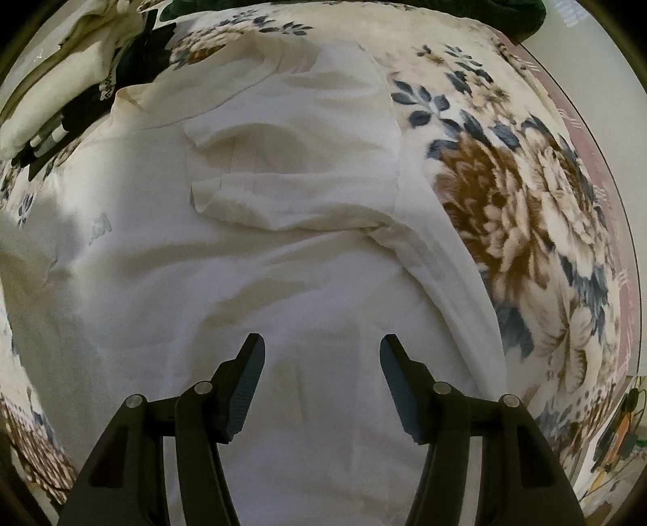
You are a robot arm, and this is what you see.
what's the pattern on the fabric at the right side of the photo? it has big brown and cream flowers with blue-grey leaves.
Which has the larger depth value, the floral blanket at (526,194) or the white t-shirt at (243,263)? floral blanket
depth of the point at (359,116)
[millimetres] 166
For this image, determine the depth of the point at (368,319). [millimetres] 159
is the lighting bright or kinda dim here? kinda dim
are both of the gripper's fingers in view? yes, both are
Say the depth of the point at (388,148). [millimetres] 170
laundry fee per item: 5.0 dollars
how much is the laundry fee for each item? 5.0 dollars
